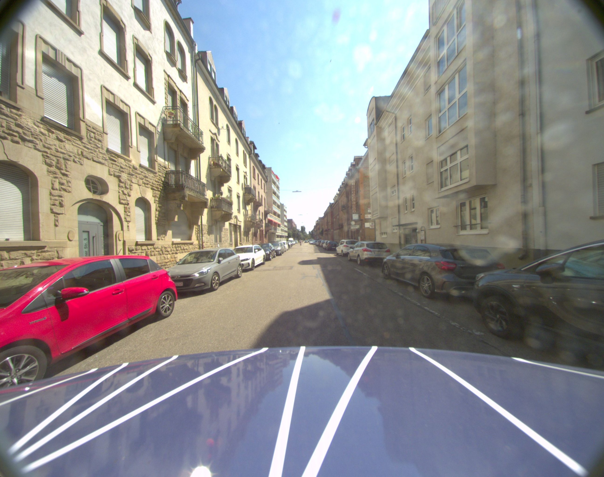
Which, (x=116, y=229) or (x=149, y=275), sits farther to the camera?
(x=116, y=229)

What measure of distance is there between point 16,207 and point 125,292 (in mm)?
5103

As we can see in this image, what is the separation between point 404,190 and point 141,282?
16937mm

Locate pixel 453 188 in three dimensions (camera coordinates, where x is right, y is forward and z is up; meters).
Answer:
(6.92, 9.74, 2.39)

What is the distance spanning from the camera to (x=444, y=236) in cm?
1162

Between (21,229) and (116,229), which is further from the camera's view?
(116,229)

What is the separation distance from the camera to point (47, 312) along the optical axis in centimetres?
260

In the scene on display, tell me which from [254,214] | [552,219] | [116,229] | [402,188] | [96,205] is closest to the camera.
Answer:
[552,219]

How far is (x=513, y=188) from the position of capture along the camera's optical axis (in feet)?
25.0

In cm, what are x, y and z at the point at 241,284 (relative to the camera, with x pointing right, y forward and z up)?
(-257, 878, -181)

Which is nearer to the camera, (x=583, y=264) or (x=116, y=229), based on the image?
(x=583, y=264)

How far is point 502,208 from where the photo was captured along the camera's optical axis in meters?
8.05

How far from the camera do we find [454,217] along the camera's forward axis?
35.1 ft

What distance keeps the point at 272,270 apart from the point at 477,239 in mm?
10050

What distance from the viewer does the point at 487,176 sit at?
26.9ft

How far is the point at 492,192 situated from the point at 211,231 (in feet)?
57.2

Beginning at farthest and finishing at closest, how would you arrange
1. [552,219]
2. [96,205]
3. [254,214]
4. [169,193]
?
[254,214] > [169,193] > [96,205] > [552,219]

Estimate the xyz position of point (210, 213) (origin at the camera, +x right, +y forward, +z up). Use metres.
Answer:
(-7.54, 17.31, 2.20)

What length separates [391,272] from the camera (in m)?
7.55

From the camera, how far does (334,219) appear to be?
65.1m

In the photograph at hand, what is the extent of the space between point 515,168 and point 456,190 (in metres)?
2.09

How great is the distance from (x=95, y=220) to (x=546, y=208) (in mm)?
15267

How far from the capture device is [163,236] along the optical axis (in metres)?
11.2
